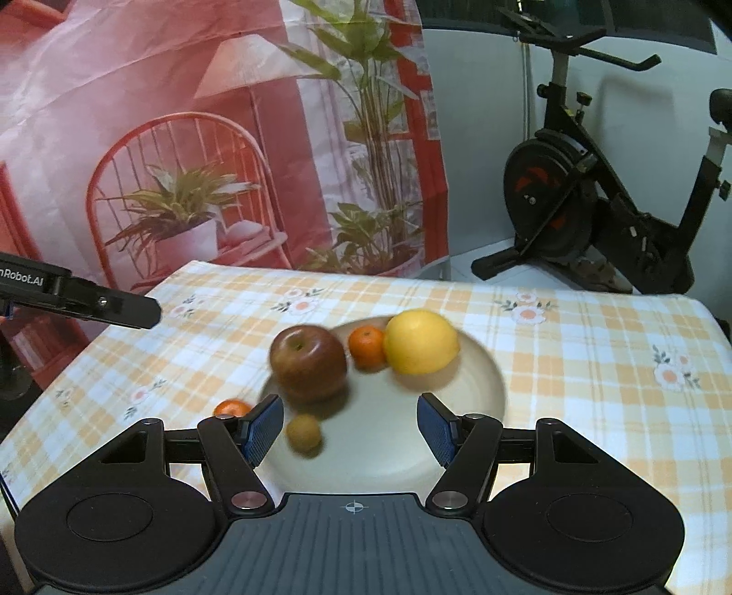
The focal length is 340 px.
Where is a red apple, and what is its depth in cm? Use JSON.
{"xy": [309, 362], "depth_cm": 25.5}
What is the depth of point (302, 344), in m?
0.266
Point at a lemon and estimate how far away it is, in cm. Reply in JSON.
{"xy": [420, 342], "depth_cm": 25.9}
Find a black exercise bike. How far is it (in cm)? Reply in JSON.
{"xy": [557, 213], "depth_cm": 102.0}
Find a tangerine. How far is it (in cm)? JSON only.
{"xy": [367, 339], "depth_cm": 29.9}
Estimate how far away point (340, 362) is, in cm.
26.6
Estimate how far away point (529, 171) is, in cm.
105.8
